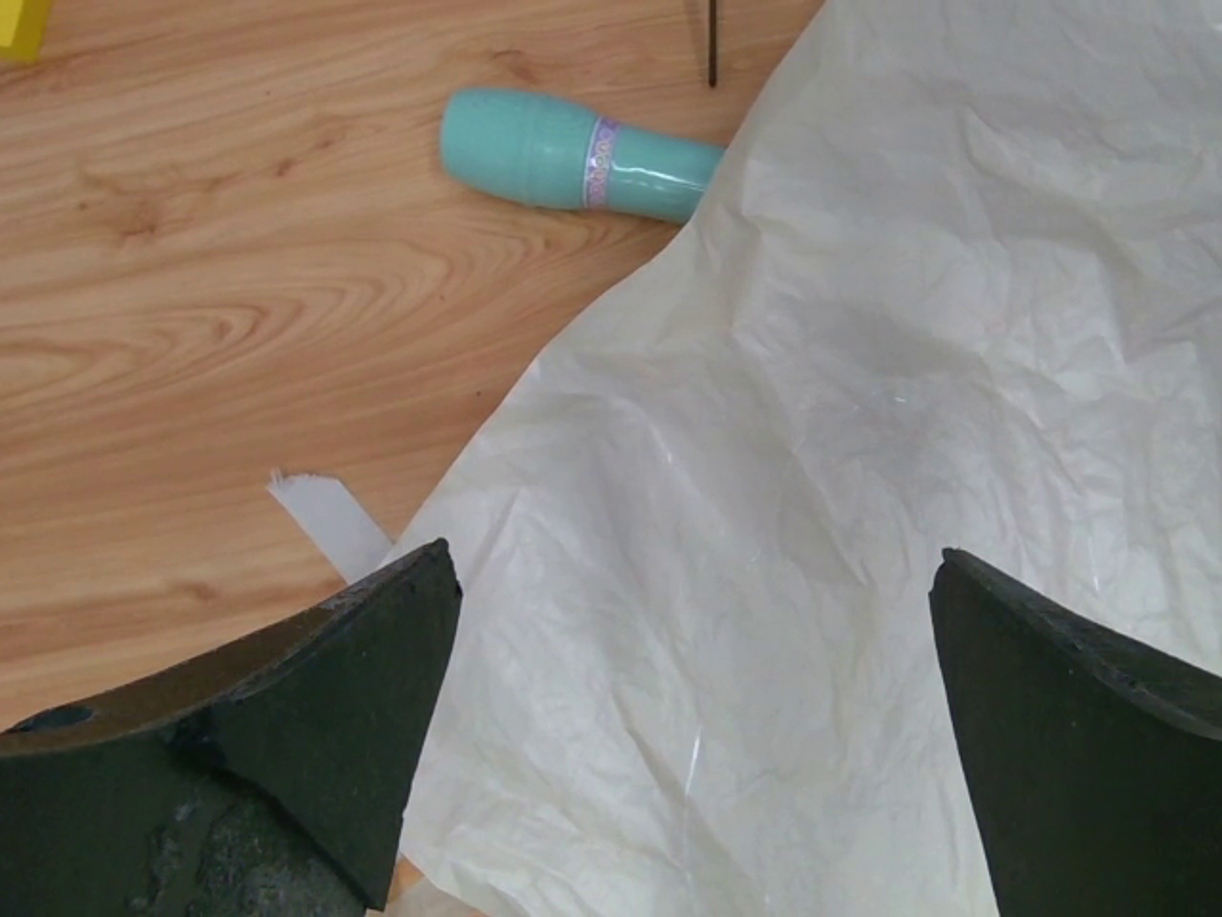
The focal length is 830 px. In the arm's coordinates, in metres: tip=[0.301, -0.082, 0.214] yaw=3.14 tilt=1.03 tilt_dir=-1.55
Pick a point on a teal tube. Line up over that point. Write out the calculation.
Teal tube: pixel (533, 148)
Spot straight below the gripper: (708, 571)
Gap right in the picture ≈ -0.071 m
Gap up in the picture ≈ 0.166 m
Picture right, in the arm's axes = (cos(yaw), sin(yaw)) = (cos(3.14), sin(3.14)) = (-1.000, 0.002)
Picture up, in the arm's axes = (-sin(yaw), cos(yaw)) = (-0.002, -1.000)
Move = gap right * picture right + gap up * picture up = -0.071 * (-1.000, 0.002) + 0.166 * (-0.002, -1.000) = (0.071, -0.166) m
Goal = tip + move = (0.301, -0.082) + (0.071, -0.166) = (0.372, -0.248) m
Length of the move = sqrt(0.071^2 + (-0.166)^2) = 0.181 m
Lined up before moving (within 0.02 m)? 0.181 >= 0.02, so no
